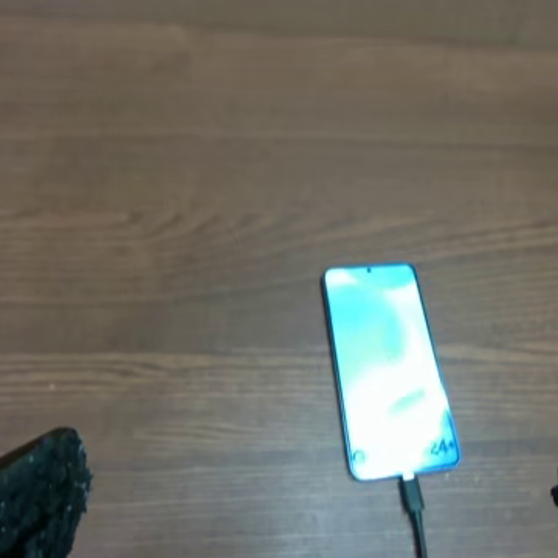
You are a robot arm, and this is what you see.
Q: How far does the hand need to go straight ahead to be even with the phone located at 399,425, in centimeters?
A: Roughly 19.1 cm ahead of the tips.
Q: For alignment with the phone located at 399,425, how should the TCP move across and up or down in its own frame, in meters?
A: Move 0.045 m right and 0.166 m down.
